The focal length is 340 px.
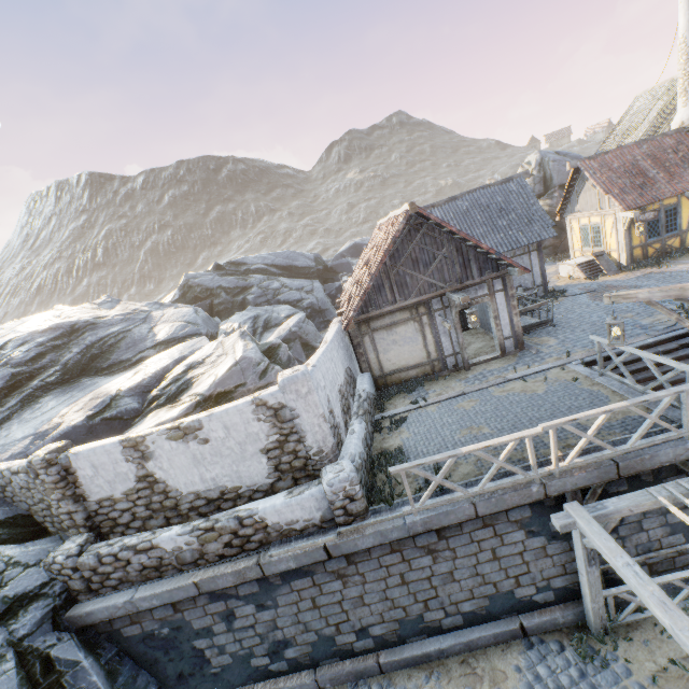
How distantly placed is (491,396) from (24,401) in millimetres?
17932

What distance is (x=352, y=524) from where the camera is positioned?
720 centimetres

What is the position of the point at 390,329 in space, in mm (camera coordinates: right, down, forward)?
(1620, -514, 12195)

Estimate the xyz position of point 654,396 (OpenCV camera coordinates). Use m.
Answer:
(5.78, 0.98, 6.43)

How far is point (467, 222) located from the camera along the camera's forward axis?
1688 centimetres

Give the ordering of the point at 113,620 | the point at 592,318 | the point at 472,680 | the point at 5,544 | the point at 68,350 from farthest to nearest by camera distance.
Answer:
1. the point at 68,350
2. the point at 592,318
3. the point at 5,544
4. the point at 113,620
5. the point at 472,680

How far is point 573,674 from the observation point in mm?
6547

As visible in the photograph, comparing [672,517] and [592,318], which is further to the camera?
[592,318]

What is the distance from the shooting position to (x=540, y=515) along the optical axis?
7.15m

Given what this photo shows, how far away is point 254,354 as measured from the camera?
12.7 meters

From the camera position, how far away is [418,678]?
7.21 metres

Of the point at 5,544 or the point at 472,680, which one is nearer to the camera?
the point at 472,680

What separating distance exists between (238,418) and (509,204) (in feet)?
53.5

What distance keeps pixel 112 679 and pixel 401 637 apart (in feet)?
20.4

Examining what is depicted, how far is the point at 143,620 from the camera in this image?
763 cm

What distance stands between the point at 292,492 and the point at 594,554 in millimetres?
5879

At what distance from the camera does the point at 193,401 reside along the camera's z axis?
438 inches

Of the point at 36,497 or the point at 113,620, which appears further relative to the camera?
the point at 36,497

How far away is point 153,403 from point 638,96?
35.0 metres

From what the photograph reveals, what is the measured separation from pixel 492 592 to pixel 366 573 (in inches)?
107

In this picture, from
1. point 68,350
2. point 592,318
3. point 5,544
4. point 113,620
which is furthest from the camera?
point 68,350

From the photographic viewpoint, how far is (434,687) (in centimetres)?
700

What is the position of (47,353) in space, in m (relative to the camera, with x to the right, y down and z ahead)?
(-14.14, 0.44, 16.42)
